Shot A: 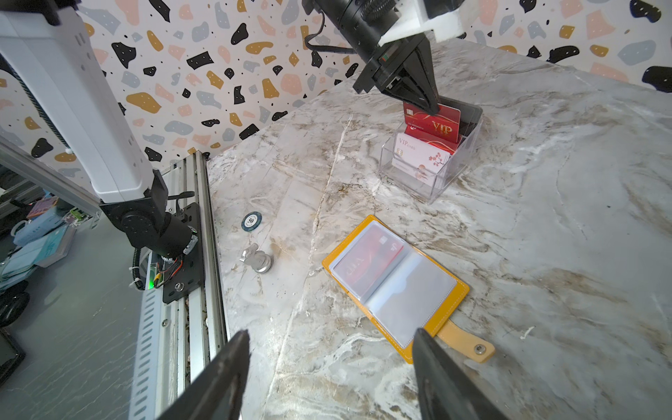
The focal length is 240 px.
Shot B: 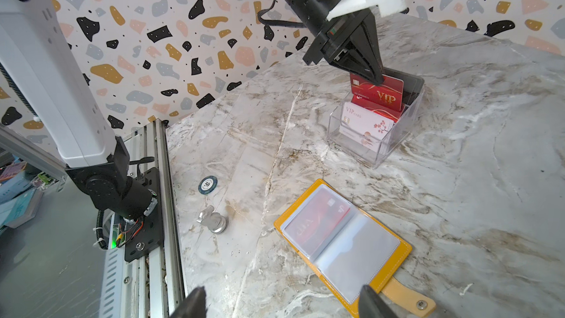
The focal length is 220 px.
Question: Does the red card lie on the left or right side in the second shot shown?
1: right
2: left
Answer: 1

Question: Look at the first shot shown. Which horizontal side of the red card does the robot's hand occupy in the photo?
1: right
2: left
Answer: 2

